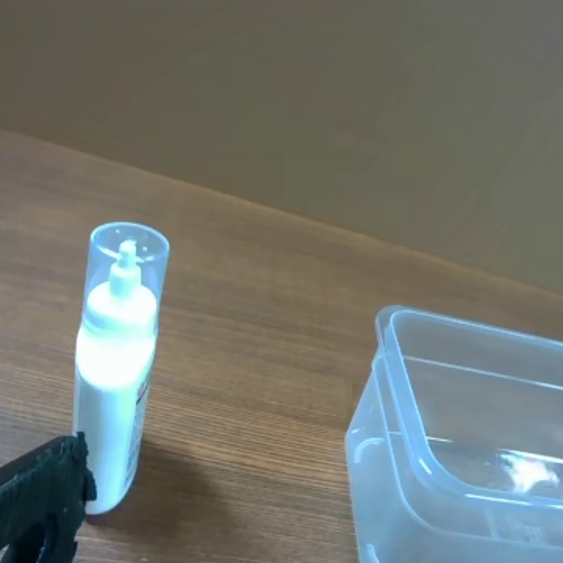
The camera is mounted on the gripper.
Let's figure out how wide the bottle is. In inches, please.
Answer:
approx. 1.1 inches
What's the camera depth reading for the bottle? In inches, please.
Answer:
approx. 7.8 inches
